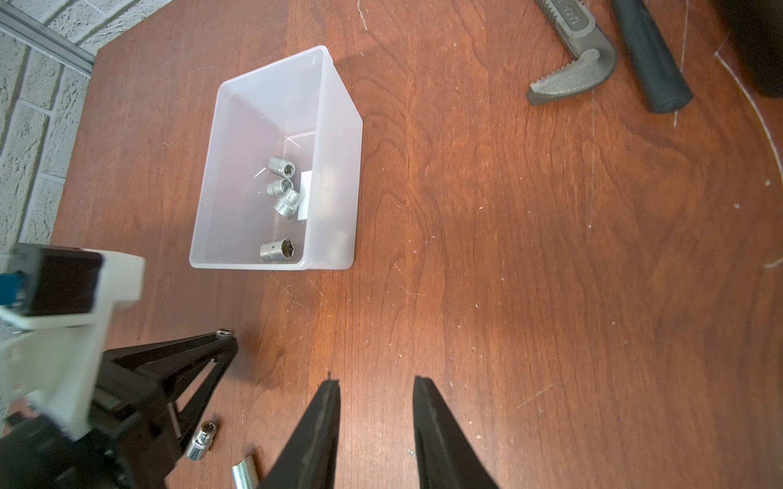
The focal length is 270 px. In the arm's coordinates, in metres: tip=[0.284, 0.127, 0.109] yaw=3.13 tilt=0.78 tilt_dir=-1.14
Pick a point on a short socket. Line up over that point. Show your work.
Short socket: at (281, 167)
Where the gripper would land: (438, 353)
Offset right in the picture ≈ -0.139 m
Offset up in the picture ≈ 0.147 m
Picture right, in the arm's axes = (cos(yaw), sin(yaw)) = (cos(3.13), sin(3.13)) = (-1.000, 0.012)
Picture up, in the arm's axes = (-sin(yaw), cos(yaw)) = (-0.012, -1.000)
Move = offset right × picture right + offset up × picture up = -0.139 × (-1.000, 0.012) + 0.147 × (-0.012, -1.000) = (0.137, -0.149) m
Goal = tip + move = (0.284, 0.127) + (0.137, -0.149) = (0.421, -0.022) m
Length of the move = √(0.137² + (-0.149)²) = 0.202 m
Already lined up (within 0.02 m)? 0.202 ≥ 0.02, so no
